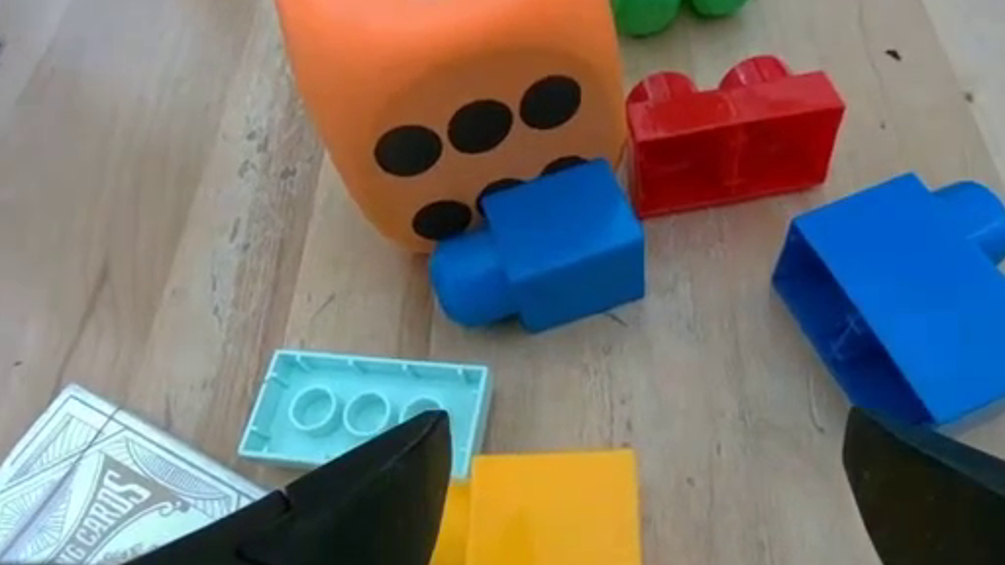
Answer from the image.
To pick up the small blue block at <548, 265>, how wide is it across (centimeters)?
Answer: 4.2cm
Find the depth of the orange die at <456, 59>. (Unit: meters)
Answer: I'd say 0.144m.
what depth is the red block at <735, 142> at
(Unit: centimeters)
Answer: Maybe 19.0cm.
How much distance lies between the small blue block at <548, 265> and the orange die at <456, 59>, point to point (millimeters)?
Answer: Roughly 55mm.
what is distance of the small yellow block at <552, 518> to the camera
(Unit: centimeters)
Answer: Looks like 13.8cm.
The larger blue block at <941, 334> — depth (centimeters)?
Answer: Somewhere near 15.0cm.
